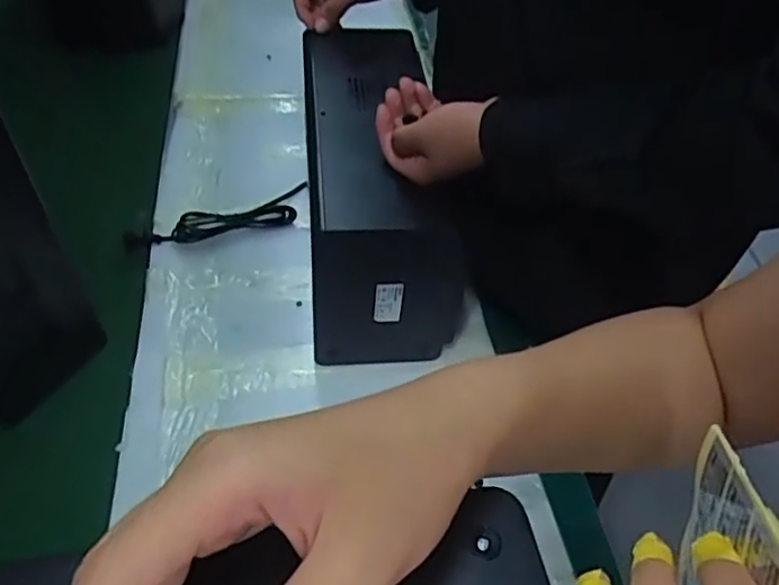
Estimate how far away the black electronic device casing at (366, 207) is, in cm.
74.1
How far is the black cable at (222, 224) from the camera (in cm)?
81.8
